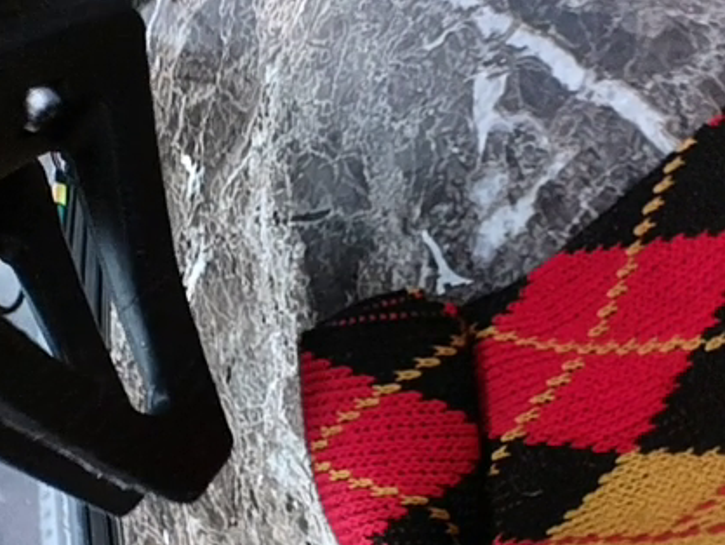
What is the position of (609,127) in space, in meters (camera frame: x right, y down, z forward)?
(0.043, -0.026, 0.097)

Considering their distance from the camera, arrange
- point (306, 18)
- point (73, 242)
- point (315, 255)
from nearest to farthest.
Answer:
point (315, 255) < point (306, 18) < point (73, 242)

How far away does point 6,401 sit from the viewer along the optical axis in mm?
65

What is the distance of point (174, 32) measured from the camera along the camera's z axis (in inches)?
11.62

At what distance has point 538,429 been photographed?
87 millimetres

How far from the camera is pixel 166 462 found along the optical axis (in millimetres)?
83

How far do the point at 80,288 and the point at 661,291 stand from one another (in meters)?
0.112

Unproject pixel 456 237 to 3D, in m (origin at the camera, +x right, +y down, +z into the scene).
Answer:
(0.019, -0.007, 0.119)

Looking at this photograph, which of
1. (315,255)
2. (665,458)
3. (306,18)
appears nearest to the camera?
(665,458)

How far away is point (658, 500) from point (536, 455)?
21 millimetres

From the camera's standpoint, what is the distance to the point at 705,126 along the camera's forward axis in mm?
79

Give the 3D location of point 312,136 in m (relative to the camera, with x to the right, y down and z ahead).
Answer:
(-0.015, -0.038, 0.166)

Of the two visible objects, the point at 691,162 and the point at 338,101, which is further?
the point at 338,101

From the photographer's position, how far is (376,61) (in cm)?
15.2

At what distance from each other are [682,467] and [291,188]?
12.7 centimetres

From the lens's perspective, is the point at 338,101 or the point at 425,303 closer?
the point at 425,303

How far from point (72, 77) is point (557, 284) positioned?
0.081m

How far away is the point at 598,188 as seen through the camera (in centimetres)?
9.6

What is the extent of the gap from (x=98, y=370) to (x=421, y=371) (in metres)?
0.069

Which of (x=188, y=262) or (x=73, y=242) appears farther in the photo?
(x=73, y=242)

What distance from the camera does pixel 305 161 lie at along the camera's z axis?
0.165 meters

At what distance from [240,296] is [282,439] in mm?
48

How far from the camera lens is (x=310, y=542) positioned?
0.131 metres
